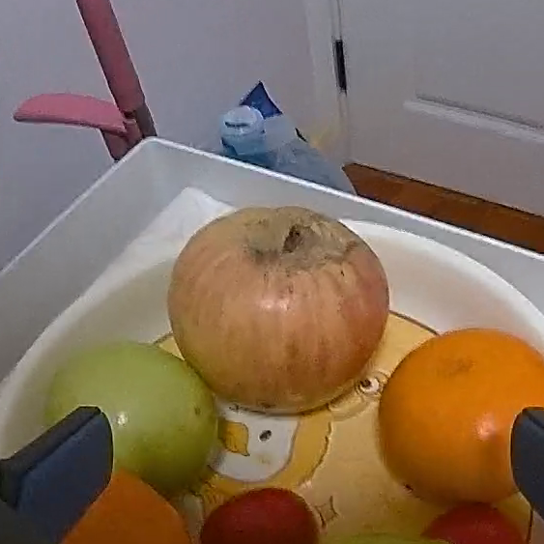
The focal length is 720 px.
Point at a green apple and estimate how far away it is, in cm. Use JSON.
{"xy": [159, 410], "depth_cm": 20.6}
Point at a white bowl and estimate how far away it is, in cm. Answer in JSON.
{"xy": [439, 287], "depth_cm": 26.4}
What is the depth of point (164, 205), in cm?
33.3
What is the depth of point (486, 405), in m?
0.20
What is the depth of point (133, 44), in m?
0.95
